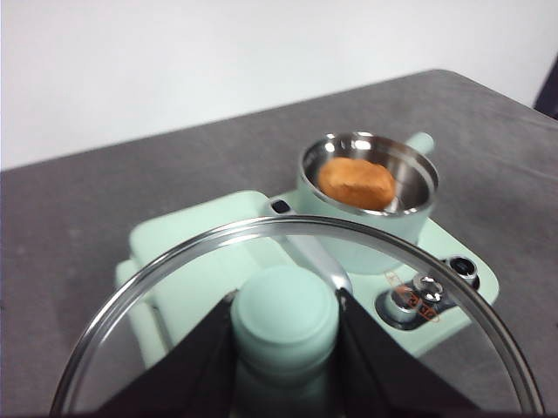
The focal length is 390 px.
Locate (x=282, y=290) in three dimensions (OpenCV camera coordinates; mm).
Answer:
(-1, 21, 105)

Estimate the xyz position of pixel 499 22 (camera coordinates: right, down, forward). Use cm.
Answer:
(58.6, -51.6, 109.2)

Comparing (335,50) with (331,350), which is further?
(335,50)

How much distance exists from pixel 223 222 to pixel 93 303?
177mm

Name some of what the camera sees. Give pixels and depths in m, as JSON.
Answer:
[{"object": "lid", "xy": [288, 322], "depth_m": 0.097}]

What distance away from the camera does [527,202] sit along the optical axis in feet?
2.130

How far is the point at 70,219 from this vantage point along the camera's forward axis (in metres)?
0.555

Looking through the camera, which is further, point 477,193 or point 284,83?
point 284,83

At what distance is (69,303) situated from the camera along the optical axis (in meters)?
0.455

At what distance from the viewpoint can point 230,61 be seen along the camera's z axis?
0.729 m

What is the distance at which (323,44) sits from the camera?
820 millimetres

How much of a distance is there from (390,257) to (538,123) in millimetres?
872

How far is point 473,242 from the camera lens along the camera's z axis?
572mm

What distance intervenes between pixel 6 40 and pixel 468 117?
0.837 m

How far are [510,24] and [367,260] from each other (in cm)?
106.8

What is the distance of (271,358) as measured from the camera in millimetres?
93

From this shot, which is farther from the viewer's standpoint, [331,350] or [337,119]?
[337,119]

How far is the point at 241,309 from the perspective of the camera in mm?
100
